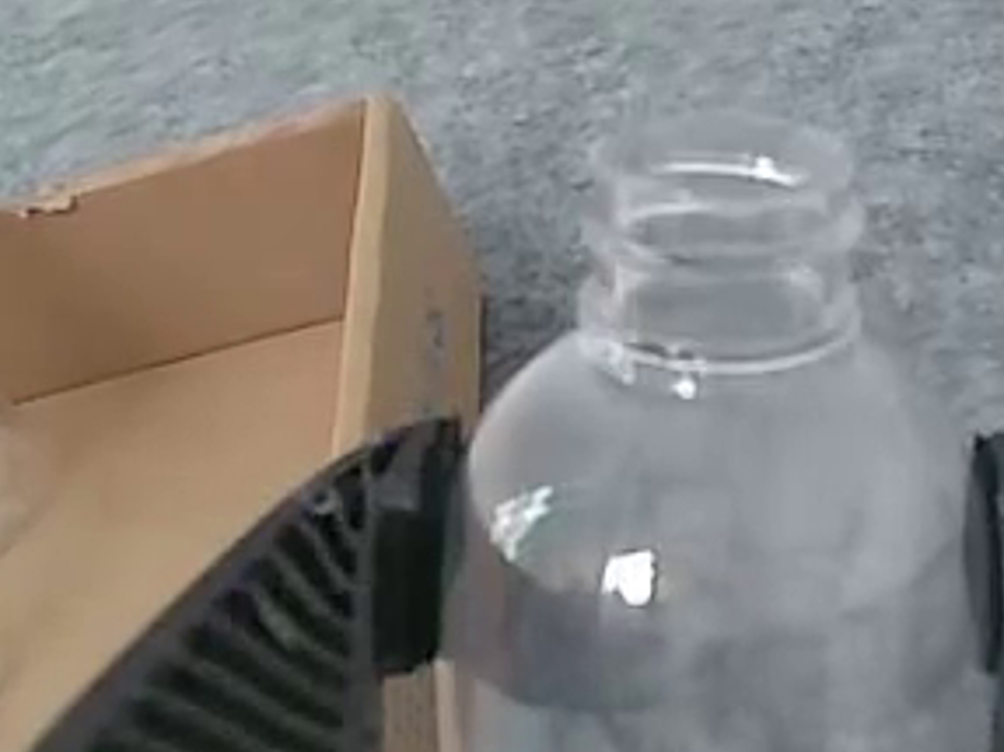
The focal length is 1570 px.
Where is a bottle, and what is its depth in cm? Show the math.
Position in the image: (711, 627)
Endpoints: (460, 550), (963, 550)
Apparent size = 963 − 460 = 503 px
Physical size ≈ 3.7 cm
Depth = focal length × physical size / apparent size = 1570 × 3.7 / 503 = 11.5 cm
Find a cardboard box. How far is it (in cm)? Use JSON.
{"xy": [211, 320], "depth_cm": 32.6}
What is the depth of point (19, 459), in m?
0.32
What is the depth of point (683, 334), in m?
0.11
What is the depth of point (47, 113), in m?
0.42
